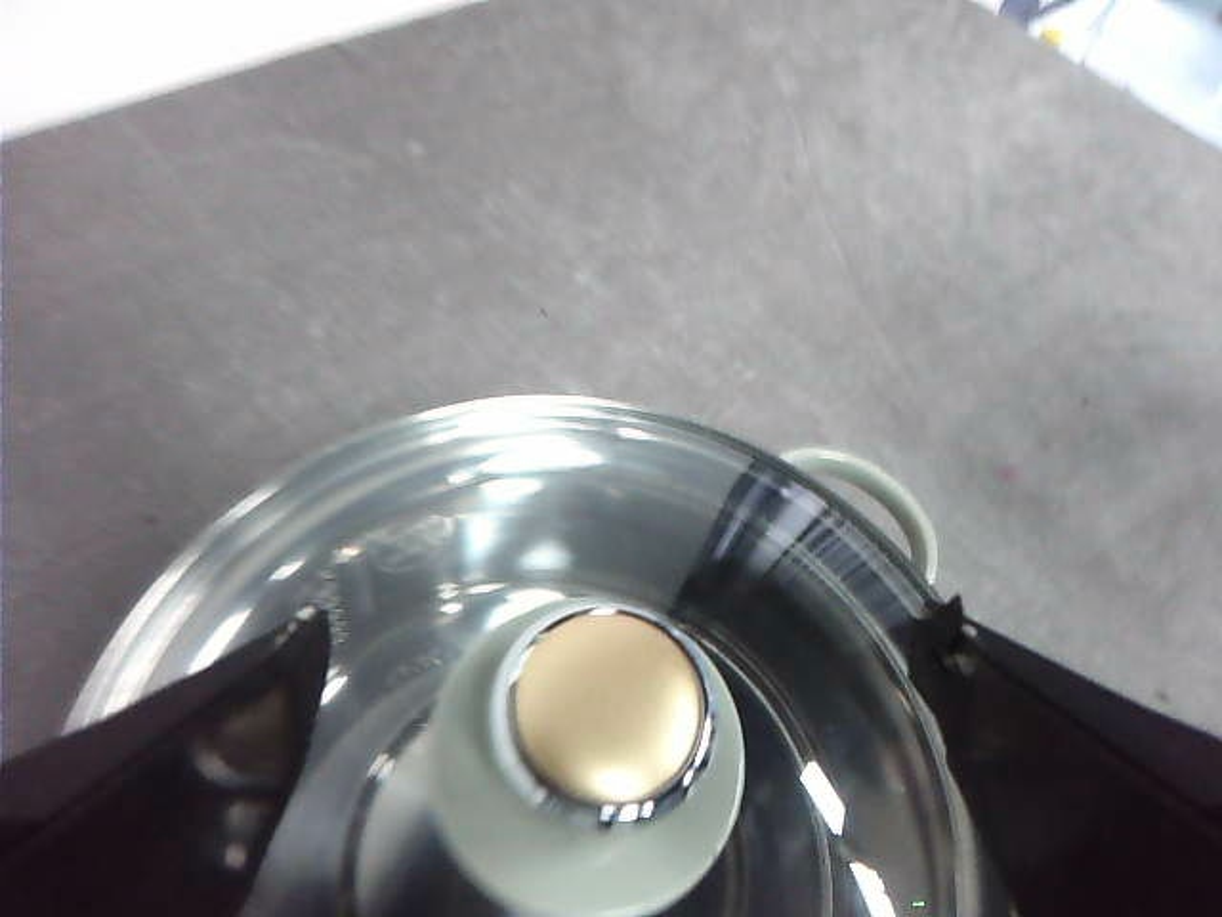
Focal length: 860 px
Trimming the image upward from its lower edge, which of the knob or the lid is the first to be trimmed off? The knob
If something moved straight from the lens to each object at the same pace, which trip, to the lid or the knob, would be slower? The lid
With view-space z negative in front of the camera, would the lid or the knob have a z of greater magnitude? Answer the knob or the lid. The lid
